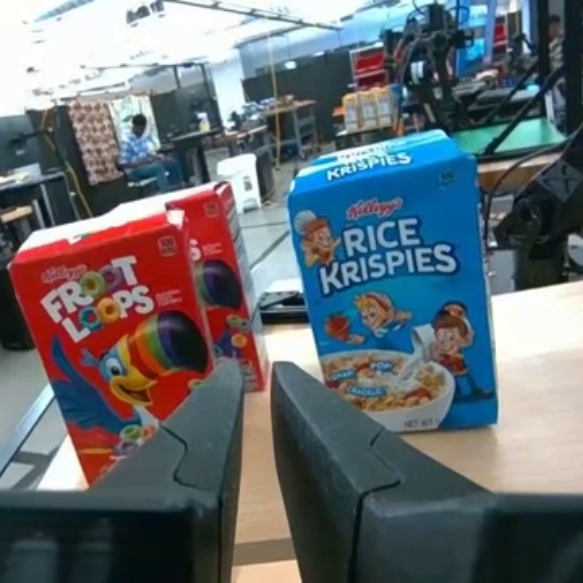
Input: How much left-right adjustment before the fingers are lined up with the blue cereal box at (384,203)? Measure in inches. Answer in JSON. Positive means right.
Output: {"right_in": 2.3}
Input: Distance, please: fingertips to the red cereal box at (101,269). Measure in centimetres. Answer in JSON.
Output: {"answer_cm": 12.1}
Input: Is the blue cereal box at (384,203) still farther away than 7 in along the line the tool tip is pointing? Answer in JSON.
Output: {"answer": false}
